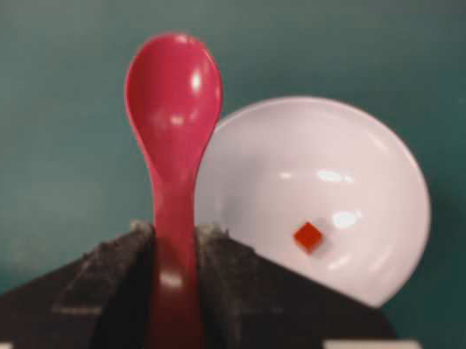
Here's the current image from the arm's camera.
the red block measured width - 1.8 cm.
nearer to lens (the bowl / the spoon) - The spoon.
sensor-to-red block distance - 38.9 cm.
